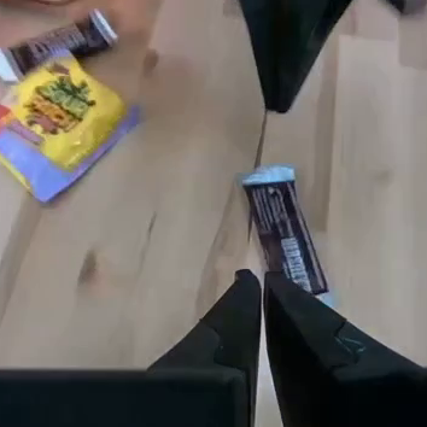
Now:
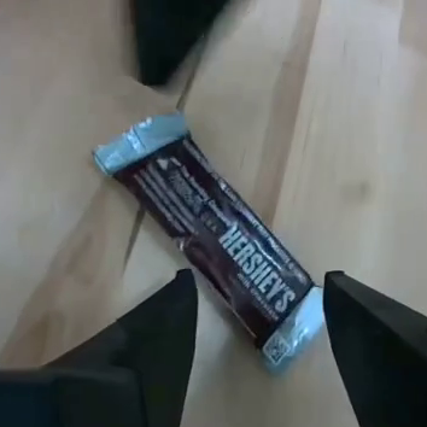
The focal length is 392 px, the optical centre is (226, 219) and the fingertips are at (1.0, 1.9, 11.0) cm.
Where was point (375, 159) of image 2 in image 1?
[391, 153]
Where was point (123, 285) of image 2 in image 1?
[249, 255]
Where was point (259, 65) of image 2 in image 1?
[304, 115]
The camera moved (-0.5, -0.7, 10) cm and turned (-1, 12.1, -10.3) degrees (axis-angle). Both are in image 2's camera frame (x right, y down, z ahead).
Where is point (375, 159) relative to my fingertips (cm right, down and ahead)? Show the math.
Same point in image 1: (391, 153)
Lens distortion: small
With the camera's turn undone = (391, 153) rotated by (1, -12.1, 10.3) degrees = (310, 172)
Parallax in x = 310 - 375 = -65 px
Pixels from centre = 310 - 226 = 84 px
Depth = (focal length · move right - pixels from centre · move ahead) / parallax = (392 · (-0.5) - 84 · 10) / (-65) = (-196 - 840) / (-65) = -1036 / (-65) = 15.9 cm
Right of the camera = (x - centre x) · depth / focal length = (375 - 226) · 15.9 / 392 = 6.0 cm
Down from the camera = (y - centre y) · depth / focal length = (159 - 219) · 15.9 / 392 = -2.4 cm
From the fingertips = (right, down, depth) - fingertips = (6.0, -2.4, 15.9) - (1.0, 1.9, 11.0) = (5.0, -4.3, 4.9) cm
Between the fingers? no
